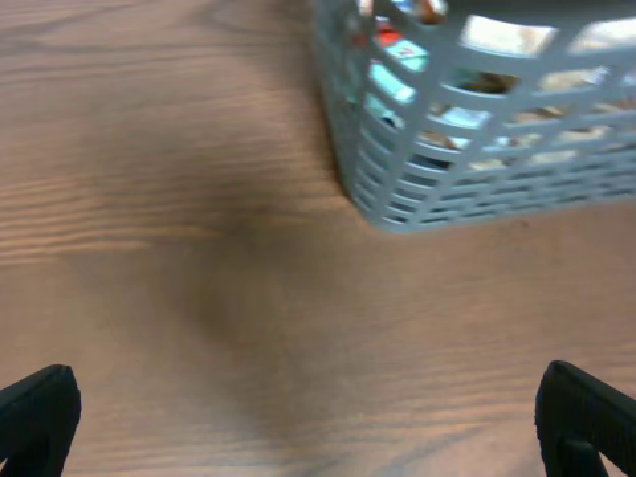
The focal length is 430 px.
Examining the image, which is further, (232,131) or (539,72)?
(232,131)

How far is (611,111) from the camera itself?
203mm

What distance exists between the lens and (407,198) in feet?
0.934

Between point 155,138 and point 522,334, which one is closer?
point 522,334

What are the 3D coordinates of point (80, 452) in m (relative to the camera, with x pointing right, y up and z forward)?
(-0.169, -0.152, 0.289)

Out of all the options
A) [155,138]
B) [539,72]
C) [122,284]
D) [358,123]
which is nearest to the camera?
[539,72]

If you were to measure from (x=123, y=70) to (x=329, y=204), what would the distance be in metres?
0.253

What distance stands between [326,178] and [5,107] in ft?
1.052

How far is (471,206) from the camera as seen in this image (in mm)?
308

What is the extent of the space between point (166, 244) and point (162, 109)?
0.142 meters

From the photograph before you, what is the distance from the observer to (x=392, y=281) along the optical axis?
1.171 ft

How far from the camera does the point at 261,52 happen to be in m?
0.440

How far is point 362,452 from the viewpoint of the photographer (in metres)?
0.307

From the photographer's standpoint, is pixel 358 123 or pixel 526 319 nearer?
pixel 358 123

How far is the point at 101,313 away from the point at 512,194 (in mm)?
314

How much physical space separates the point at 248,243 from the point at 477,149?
20.4 centimetres

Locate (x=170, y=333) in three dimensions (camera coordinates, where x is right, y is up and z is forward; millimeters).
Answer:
(-115, -74, 326)

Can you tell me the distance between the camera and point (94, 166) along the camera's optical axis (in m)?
0.376

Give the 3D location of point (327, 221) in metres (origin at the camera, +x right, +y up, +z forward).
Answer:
(0.008, 0.014, 0.373)

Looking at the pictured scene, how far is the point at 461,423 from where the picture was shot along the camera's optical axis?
1.051 ft

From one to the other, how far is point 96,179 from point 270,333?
210mm

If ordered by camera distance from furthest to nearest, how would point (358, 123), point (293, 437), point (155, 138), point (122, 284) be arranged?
point (155, 138) → point (122, 284) → point (293, 437) → point (358, 123)

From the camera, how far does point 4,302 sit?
323 mm
